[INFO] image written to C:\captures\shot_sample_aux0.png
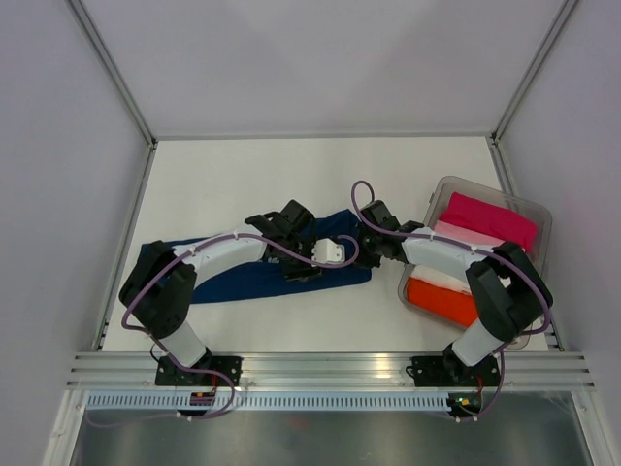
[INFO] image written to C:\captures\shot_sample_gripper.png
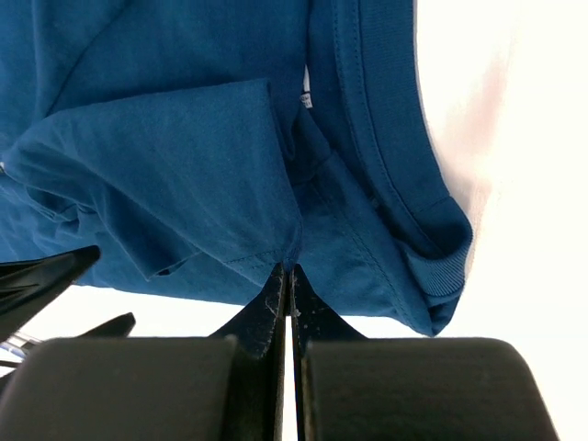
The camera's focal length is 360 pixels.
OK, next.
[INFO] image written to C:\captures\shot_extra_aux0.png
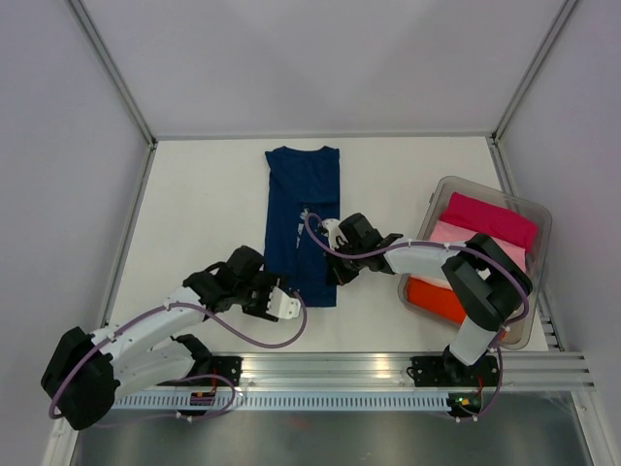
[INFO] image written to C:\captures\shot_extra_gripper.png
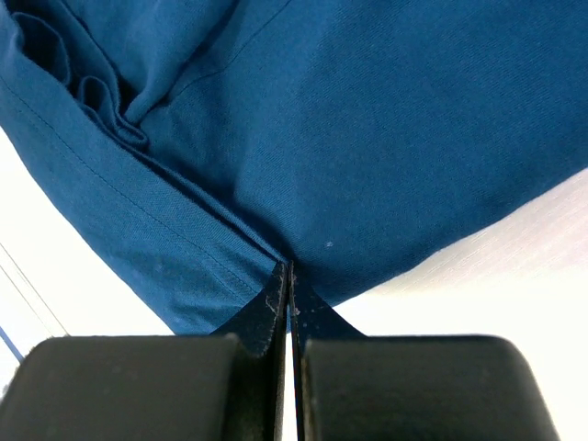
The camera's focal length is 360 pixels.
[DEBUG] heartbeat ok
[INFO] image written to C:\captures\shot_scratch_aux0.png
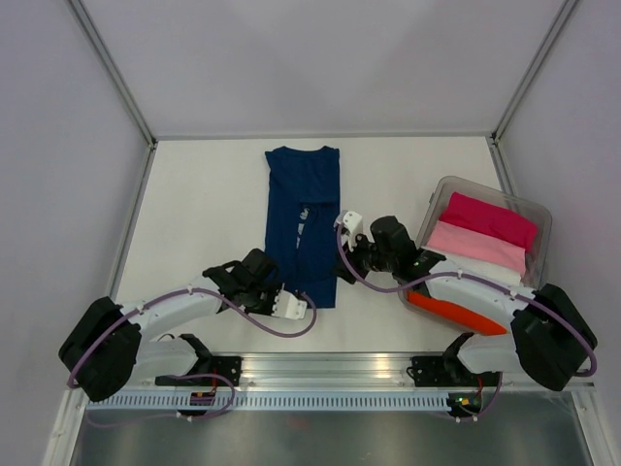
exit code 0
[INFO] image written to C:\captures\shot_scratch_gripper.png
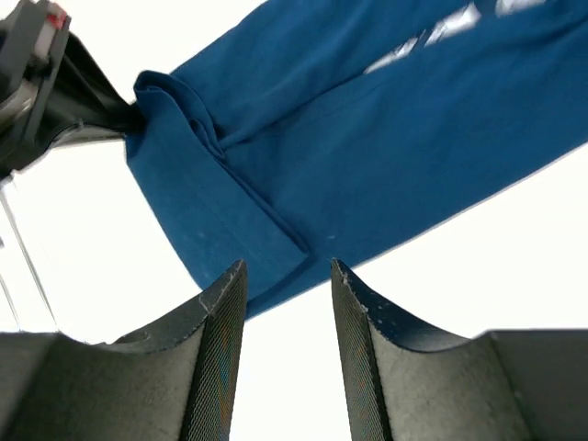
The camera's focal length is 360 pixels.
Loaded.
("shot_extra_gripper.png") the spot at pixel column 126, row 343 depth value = 3.4 cm
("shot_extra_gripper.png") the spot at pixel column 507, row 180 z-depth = 11.1 cm
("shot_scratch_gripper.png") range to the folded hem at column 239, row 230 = 23.4 cm
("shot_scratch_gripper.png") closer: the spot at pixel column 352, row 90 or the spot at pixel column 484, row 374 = the spot at pixel column 484, row 374
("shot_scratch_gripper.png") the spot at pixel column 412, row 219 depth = 22.9 cm
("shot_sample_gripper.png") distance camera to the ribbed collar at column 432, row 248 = 14.0 cm
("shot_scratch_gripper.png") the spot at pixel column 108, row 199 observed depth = 28.2 cm
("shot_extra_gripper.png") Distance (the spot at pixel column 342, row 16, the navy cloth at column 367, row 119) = 3.3 cm
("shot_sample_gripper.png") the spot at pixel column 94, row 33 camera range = 15.3 cm
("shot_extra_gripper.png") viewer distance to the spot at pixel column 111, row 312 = 21.8 cm
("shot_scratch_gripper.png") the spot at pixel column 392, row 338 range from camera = 7.5 cm
